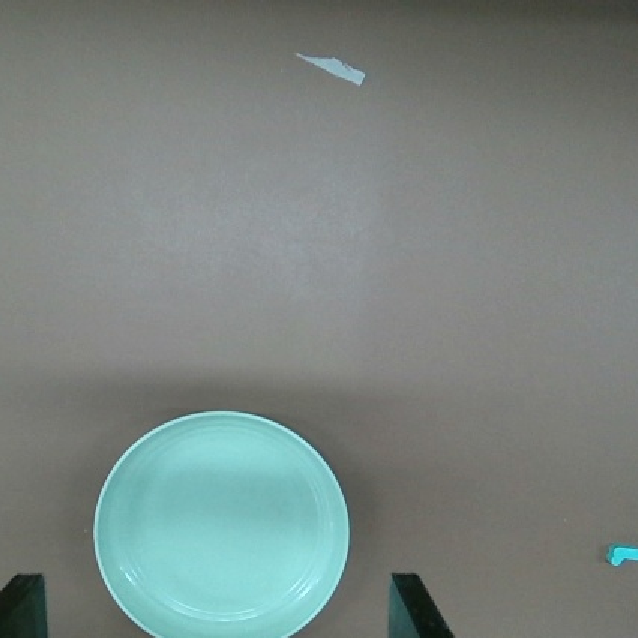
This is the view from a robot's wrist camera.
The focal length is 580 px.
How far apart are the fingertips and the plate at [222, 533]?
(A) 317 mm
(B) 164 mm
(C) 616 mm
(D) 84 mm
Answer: A
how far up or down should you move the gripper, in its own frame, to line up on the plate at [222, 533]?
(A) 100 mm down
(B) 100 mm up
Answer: A
